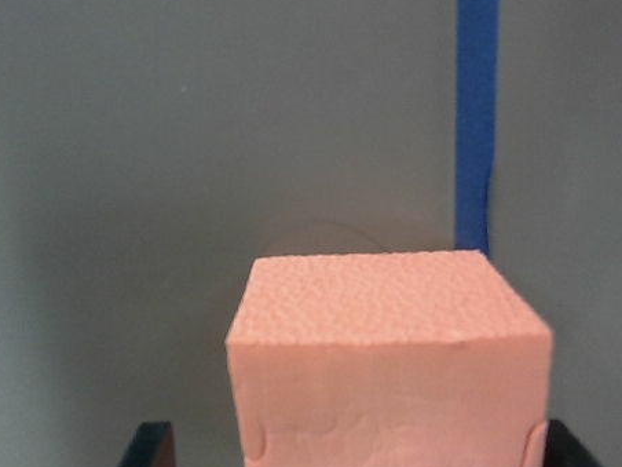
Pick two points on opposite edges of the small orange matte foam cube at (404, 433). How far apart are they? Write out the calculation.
Physical size ≈ 5.7 cm
Edges: (241, 433), (544, 433)
Size in pixels = 544 - 241 = 303 px
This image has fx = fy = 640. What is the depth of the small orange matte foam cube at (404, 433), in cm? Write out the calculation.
Depth = focal length × physical size / size in pixels = 640 × 5.7 / 303 = 12.0 cm
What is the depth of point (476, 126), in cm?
16.2
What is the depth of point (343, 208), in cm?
17.0
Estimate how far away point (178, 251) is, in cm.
17.4
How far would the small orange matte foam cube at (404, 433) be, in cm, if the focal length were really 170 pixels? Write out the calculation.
Depth = focal length × physical size / size in pixels = 170 × 5.7 / 303 = 3.2 cm
